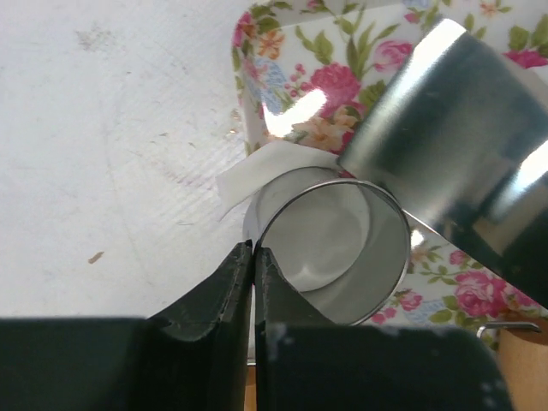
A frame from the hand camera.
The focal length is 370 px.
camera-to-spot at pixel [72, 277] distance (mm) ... 236
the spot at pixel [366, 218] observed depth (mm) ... 172
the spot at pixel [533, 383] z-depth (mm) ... 181
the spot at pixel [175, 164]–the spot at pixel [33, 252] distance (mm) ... 115
